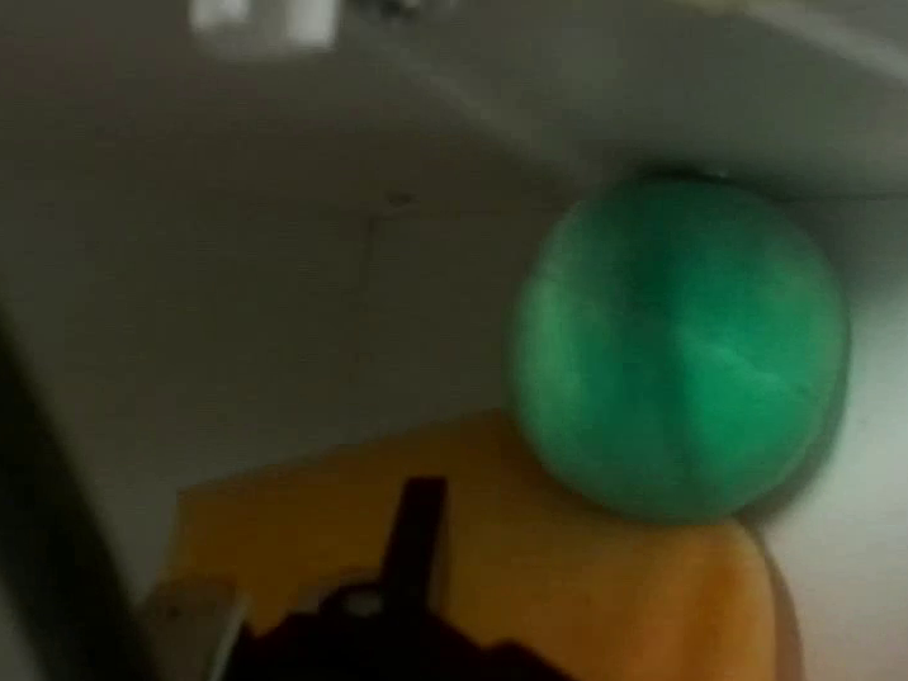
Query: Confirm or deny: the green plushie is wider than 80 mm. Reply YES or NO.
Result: NO.
